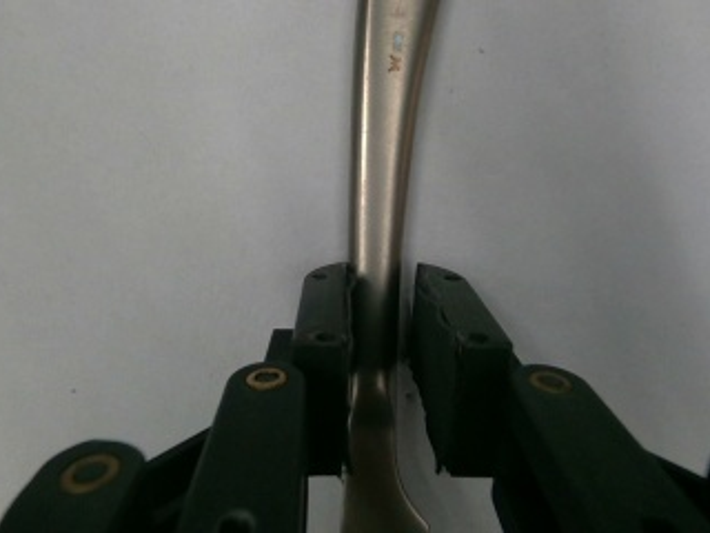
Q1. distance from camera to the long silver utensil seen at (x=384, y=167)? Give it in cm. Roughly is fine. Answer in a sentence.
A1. The range from the camera to the long silver utensil seen at (x=384, y=167) is 10 centimetres.

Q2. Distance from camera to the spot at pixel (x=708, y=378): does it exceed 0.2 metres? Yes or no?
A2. No

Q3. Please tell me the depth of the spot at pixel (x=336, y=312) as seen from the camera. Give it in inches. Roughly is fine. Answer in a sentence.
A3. The spot at pixel (x=336, y=312) has a depth from the camera of 3 inches.

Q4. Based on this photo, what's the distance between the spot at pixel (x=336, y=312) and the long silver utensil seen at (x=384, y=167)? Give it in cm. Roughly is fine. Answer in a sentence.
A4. The Euclidean distance from the spot at pixel (x=336, y=312) to the long silver utensil seen at (x=384, y=167) measures 4 centimetres.

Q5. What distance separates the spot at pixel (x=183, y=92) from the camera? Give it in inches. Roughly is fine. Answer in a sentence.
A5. The spot at pixel (x=183, y=92) lies at roughly 4 inches from the camera.

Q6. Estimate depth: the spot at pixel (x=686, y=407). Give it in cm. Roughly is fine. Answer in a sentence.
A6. The distance between the lens and the spot at pixel (x=686, y=407) is 11 centimetres.

